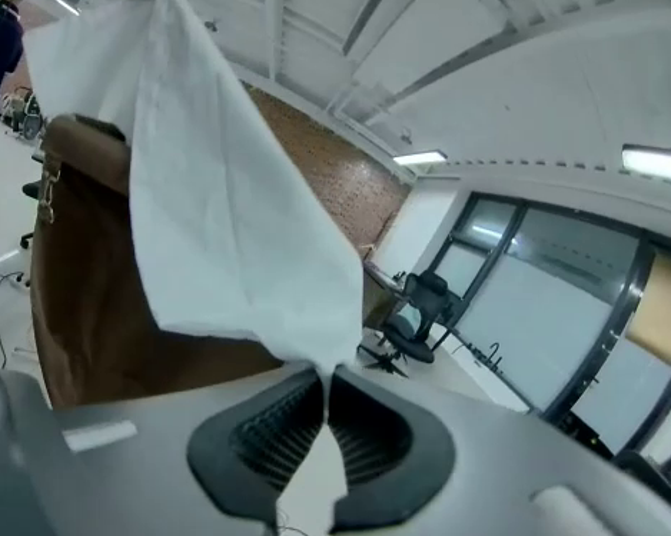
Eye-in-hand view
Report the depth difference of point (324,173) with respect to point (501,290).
Around 1.58 metres.
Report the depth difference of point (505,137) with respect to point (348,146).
Around -1.94 metres.
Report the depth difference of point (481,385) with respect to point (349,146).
Around -2.34 metres.
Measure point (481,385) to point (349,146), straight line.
Around 4.21 metres.
